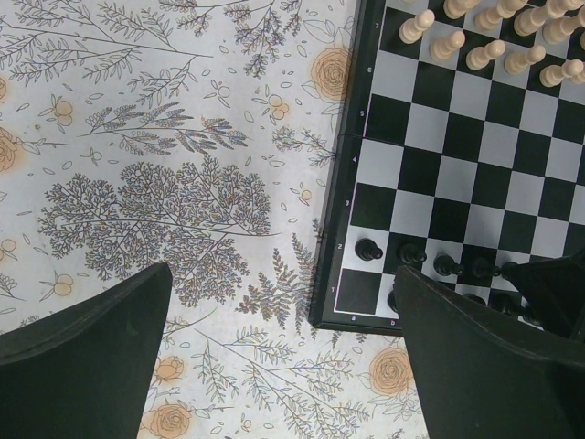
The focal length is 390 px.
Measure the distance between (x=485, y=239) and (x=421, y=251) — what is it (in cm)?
5.7

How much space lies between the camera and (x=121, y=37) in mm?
261

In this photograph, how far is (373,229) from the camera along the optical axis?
0.946 ft

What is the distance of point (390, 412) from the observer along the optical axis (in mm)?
318

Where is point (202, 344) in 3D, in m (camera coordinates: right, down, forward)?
(-0.065, 0.091, 0.284)

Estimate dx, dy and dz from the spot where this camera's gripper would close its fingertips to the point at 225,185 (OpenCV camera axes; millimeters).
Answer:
(-45, -45, 132)

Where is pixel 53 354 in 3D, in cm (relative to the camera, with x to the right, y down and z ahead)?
(-4.6, 2.6, 7.4)

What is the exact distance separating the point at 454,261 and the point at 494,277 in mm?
40

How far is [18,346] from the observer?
0.072 metres

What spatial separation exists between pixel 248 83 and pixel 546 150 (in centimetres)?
24.2

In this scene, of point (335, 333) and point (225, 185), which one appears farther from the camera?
point (335, 333)

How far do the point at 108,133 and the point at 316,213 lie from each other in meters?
0.155

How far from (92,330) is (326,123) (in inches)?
9.36

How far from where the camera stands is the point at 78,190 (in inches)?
10.27

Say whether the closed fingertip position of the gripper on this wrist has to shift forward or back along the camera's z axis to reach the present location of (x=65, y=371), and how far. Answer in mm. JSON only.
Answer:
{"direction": "back", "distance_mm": 72}

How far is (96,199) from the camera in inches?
10.37

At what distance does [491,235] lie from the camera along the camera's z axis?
30.9 cm

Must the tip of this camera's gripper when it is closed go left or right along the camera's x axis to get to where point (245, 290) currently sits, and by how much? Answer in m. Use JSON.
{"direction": "left", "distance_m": 0.031}

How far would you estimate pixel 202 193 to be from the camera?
0.278 metres

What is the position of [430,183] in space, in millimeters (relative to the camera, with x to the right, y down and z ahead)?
(103, -27, 296)

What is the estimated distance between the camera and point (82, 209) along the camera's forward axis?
262mm

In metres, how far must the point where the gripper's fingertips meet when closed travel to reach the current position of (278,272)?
0.145

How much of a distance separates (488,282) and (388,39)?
20.1 centimetres
